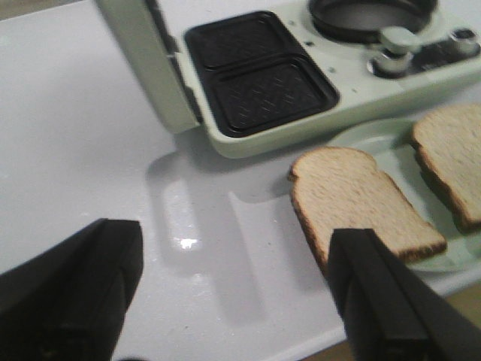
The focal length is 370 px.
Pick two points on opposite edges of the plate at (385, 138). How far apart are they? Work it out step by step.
Actual size ≈ 17.4 cm
Opposite edges: (364, 123), (462, 269)
Apparent size = √((462 − 364)² + (269 − 123)²) = 176 px
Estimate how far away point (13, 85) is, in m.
0.600
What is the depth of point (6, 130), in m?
0.523
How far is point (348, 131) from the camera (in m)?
0.409
